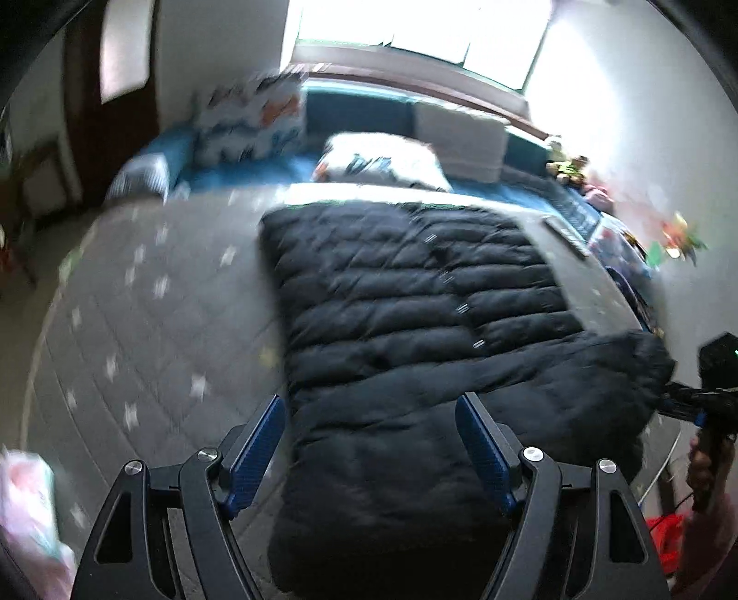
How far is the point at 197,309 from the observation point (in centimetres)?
27.9

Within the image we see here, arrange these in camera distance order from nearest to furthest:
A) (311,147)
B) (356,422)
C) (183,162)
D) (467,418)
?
1. (467,418)
2. (356,422)
3. (183,162)
4. (311,147)

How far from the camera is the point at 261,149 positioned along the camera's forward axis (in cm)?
116.3

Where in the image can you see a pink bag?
[28, 508]

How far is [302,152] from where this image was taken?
1257mm

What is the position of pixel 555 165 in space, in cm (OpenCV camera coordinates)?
(132.7, -108.8, 149.6)

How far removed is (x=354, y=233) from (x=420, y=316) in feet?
0.422

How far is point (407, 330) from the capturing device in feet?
0.894

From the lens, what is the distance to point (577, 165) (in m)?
1.393

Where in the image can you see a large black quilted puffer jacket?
[415,296]

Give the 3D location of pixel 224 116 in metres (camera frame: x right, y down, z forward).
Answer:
(-0.726, -1.001, 1.015)

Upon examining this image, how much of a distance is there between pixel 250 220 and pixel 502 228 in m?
0.401

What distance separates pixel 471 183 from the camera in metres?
1.416

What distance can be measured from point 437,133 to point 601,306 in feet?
4.350

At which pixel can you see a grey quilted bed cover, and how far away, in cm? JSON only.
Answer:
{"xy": [152, 323], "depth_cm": 25.4}

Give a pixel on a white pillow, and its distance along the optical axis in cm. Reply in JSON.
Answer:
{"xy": [383, 159], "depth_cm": 108.4}

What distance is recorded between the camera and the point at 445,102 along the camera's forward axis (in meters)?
1.307

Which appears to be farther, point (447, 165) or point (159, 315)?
point (447, 165)

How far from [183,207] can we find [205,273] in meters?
0.183

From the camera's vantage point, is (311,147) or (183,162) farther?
(311,147)

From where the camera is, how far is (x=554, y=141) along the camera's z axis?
1.501m
